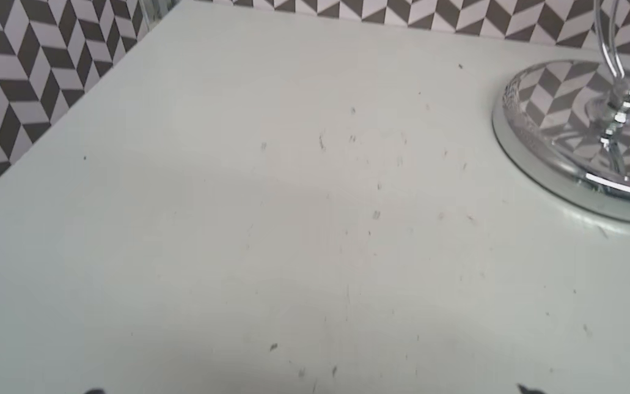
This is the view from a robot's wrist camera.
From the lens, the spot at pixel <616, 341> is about 217mm away.
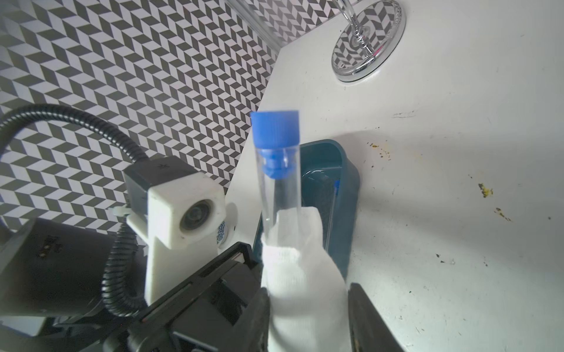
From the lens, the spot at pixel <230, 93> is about 642mm away.
